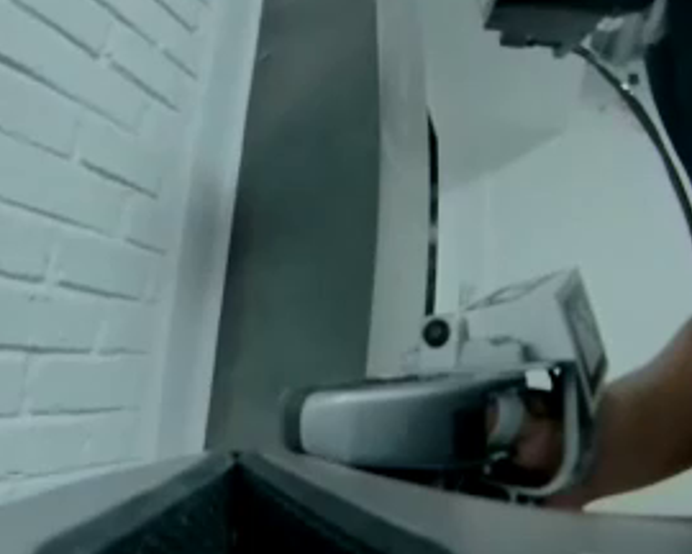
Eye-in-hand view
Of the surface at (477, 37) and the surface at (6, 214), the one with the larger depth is the surface at (477, 37).
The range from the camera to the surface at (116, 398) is 362 millimetres.
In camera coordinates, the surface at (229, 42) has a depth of 506 millimetres.
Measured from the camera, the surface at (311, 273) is 458 millimetres away.
